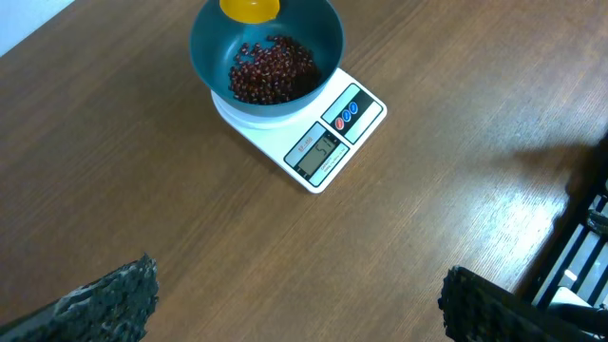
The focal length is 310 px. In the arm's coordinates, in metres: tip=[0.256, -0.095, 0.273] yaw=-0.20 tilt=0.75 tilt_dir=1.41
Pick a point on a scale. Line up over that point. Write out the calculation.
Scale: at (311, 139)
Where the gripper would land: (309, 268)
Gap right in the picture ≈ 0.000 m
Gap up in the picture ≈ 0.156 m
Picture right, in the arm's axes = (cos(yaw), sin(yaw)) = (cos(-0.20), sin(-0.20)) = (0.980, -0.199)
Picture up, in the arm's axes = (-sin(yaw), cos(yaw)) = (0.199, 0.980)
Move = gap right × picture right + gap up × picture up = 0.000 × (0.980, -0.199) + 0.156 × (0.199, 0.980) = (0.031, 0.153) m
Target = tip + move = (0.256, -0.095) + (0.031, 0.153) = (0.287, 0.058) m
Distance to move = √(0.031² + 0.153²) = 0.156 m
Lined up already (within 0.02 m)? 0.156 ≥ 0.02, so no
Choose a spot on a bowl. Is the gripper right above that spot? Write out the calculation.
Bowl: at (307, 22)
Where the gripper would land: (309, 268)
Gap right in the picture ≈ -0.005 m
Gap up in the picture ≈ 0.295 m
Picture right, in the arm's axes = (cos(yaw), sin(yaw)) = (cos(-0.20), sin(-0.20)) = (0.980, -0.199)
Picture up, in the arm's axes = (-sin(yaw), cos(yaw)) = (0.199, 0.980)
Move = gap right × picture right + gap up × picture up = -0.005 × (0.980, -0.199) + 0.295 × (0.199, 0.980) = (0.054, 0.290) m
Target = tip + move = (0.256, -0.095) + (0.054, 0.290) = (0.310, 0.195) m
Distance to move = √(0.054² + 0.290²) = 0.295 m
Lined up (within 0.02 m)? 0.295 ≥ 0.02, so no
